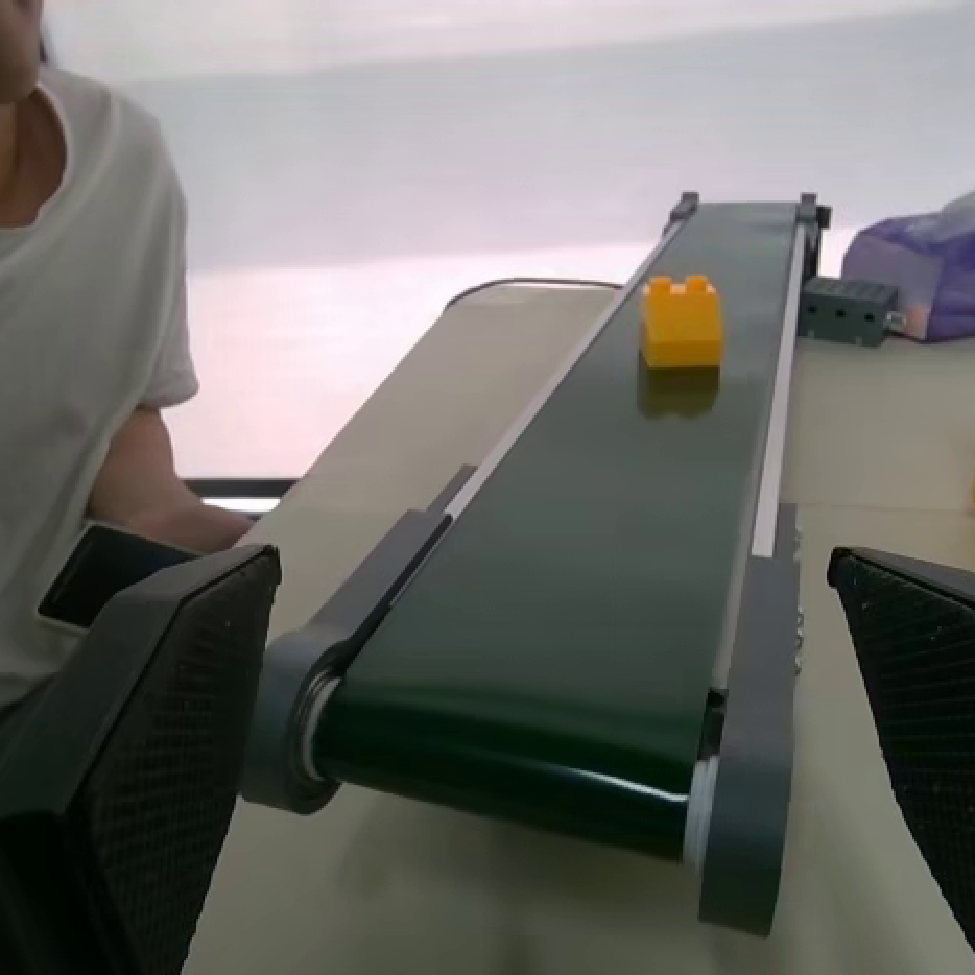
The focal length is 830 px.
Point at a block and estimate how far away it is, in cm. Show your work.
Pixel: (683, 322)
Endpoints: (643, 323), (722, 320)
Size in pixels = sqrt((722 - 643)^2 + (323 - 320)^2) = 79 px
True size ≈ 3.2 cm
Distance from the camera = focal length * true size / size in pixels = 830 * 3.2 / 79 = 33.6 cm
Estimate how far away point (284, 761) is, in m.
0.173
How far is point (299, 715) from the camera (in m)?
0.178
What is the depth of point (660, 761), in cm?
16.1
